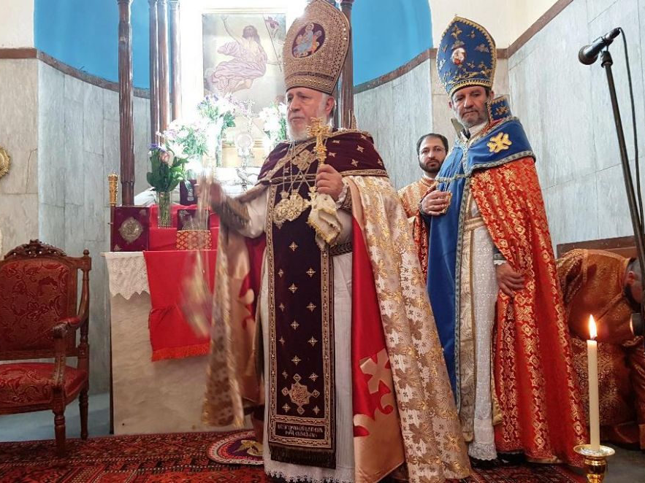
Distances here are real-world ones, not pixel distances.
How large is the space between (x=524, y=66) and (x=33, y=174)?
471cm

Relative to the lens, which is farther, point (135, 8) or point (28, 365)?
point (135, 8)

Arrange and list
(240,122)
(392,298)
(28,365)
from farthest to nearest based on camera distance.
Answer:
(240,122) → (28,365) → (392,298)

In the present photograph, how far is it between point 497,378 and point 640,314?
111 centimetres

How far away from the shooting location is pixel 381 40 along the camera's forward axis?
21.9ft

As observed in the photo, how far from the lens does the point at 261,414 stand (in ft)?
10.2

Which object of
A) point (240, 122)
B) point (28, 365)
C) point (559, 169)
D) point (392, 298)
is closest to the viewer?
point (392, 298)

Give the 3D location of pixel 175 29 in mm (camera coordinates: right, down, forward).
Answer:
(-1500, -2169, 5791)

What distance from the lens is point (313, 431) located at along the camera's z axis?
8.57 ft

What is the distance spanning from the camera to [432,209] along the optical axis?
3.49 metres

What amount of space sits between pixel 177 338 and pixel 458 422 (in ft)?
7.07

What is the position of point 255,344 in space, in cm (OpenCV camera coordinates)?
(-35, 54, 296)

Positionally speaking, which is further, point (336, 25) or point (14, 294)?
point (14, 294)

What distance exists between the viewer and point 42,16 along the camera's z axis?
18.6ft

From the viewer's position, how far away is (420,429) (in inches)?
97.6

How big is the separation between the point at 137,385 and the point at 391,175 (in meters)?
3.60

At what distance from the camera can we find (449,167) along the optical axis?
11.9ft

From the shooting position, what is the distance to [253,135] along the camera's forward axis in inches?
222

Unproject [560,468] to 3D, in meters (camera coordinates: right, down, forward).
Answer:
(1.30, 1.25, 3.09)

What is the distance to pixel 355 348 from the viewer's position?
2.58m

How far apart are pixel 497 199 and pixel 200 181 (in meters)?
1.69

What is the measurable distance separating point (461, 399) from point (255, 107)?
384 cm

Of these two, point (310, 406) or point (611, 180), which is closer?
point (310, 406)
